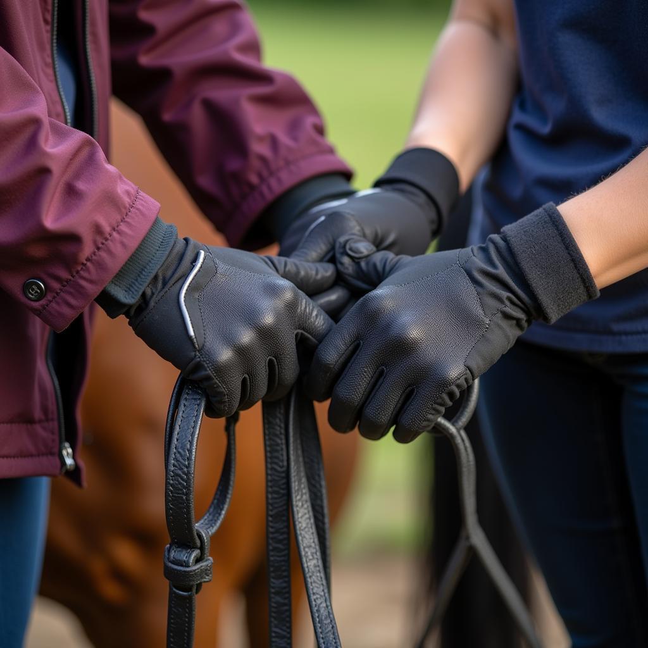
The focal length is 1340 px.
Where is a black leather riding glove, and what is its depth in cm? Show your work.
Pixel: (439, 321)
Edge pixels: (315, 397), (573, 240)
Size in the image = √((573 − 315)² + (397 − 240)²) = 302 px
True size ≈ 21.0 cm
Distance from the camera = focal length × true size / size in the image = 1340 × 21.0 / 302 = 93.2 cm
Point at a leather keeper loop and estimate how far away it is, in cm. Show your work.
Pixel: (187, 572)
Edge pixels: (164, 569), (211, 574)
Size in the image = √((211 − 164)² + (574 − 569)²) = 47 px
True size ≈ 3.2 cm
Distance from the camera = focal length × true size / size in the image = 1340 × 3.2 / 47 = 91.2 cm
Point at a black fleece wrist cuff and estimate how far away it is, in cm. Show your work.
Pixel: (550, 261)
Edge pixels: (529, 214), (573, 307)
Size in the image = √((573 − 529)² + (307 − 214)²) = 103 px
True size ≈ 7.1 cm
Distance from the camera = focal length × true size / size in the image = 1340 × 7.1 / 103 = 92.4 cm
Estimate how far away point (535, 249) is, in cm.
93.2
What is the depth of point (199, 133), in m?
1.140
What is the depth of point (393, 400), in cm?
92.9
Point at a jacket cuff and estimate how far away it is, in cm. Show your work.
Pixel: (100, 264)
Edge pixels: (48, 325), (153, 199)
Size in the image = √((153 − 48)² + (325 − 199)²) = 164 px
True size ≈ 10.9 cm
Distance from the camera = focal length × true size / size in the image = 1340 × 10.9 / 164 = 89.1 cm
